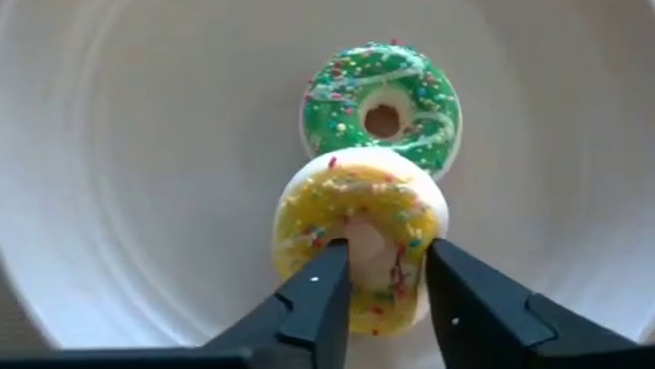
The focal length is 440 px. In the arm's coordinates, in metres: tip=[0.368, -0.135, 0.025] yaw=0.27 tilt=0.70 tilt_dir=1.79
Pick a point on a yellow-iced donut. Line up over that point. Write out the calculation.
Yellow-iced donut: pixel (359, 228)
Where the gripper would land: (391, 255)
Offset right in the image ≈ -0.008 m
Offset up in the image ≈ 0.004 m
Image right, in the arm's axes = (cos(yaw), sin(yaw)) = (cos(0.27), sin(0.27)) = (0.964, 0.267)
Image up, in the arm's axes = (-sin(yaw), cos(yaw)) = (-0.267, 0.964)
Move = offset right × image right + offset up × image up = -0.008 × (0.964, 0.267) + 0.004 × (-0.267, 0.964) = (-0.009, 0.002) m
Goal = tip + move = (0.368, -0.135) + (-0.009, 0.002) = (0.359, -0.133) m
Distance to move = √((-0.009)² + 0.002²) = 0.009 m
Already lined up (within 0.02 m)? 0.009 < 0.02, so yes
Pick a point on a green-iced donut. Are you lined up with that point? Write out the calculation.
Green-iced donut: pixel (383, 108)
Where the gripper would land: (391, 255)
Offset right in the image ≈ 0.000 m
Offset up in the image ≈ 0.047 m
Image right, in the arm's axes = (cos(yaw), sin(yaw)) = (cos(0.27), sin(0.27)) = (0.964, 0.267)
Image up, in the arm's axes = (-sin(yaw), cos(yaw)) = (-0.267, 0.964)
Move = offset right × image right + offset up × image up = 0.000 × (0.964, 0.267) + 0.047 × (-0.267, 0.964) = (-0.013, 0.045) m
Goal = tip + move = (0.368, -0.135) + (-0.013, 0.045) = (0.355, -0.090) m
Distance to move = √((-0.013)² + 0.045²) = 0.047 m
Lined up (within 0.02 m)? 0.047 ≥ 0.02, so no
